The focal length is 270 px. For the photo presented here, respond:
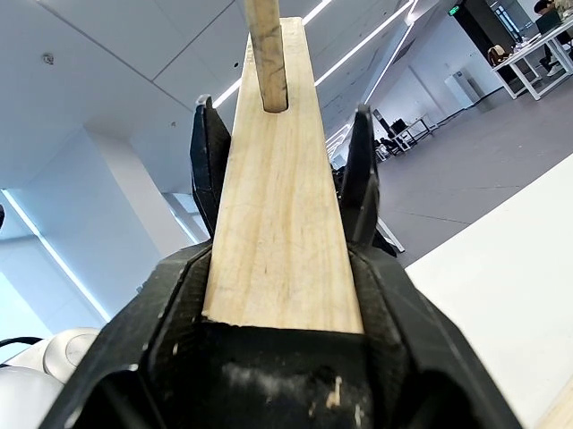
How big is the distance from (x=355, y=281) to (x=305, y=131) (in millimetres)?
65

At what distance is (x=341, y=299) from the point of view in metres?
0.070

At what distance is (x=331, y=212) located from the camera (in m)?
0.086

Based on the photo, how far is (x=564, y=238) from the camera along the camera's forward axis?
389mm

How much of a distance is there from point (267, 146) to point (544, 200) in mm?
623

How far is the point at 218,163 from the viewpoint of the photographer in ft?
0.396

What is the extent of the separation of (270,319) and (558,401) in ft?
0.937

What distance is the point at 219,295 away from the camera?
73mm

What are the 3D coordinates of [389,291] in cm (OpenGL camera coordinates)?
(2.4, -1.4, -6.2)

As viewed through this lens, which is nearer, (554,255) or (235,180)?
(235,180)

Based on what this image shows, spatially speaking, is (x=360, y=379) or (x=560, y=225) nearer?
(x=360, y=379)

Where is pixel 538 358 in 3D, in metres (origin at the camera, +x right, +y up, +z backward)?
(0.264, -0.131, -0.277)

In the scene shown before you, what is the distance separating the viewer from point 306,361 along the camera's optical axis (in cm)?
6.3

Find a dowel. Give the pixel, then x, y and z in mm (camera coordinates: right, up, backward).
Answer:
(268, 54), at (-6, 68, -104)

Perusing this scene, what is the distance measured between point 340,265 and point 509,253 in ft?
1.687

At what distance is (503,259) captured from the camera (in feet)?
1.455

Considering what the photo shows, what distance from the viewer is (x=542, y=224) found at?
17.61 inches

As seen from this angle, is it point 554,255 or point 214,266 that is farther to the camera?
point 554,255
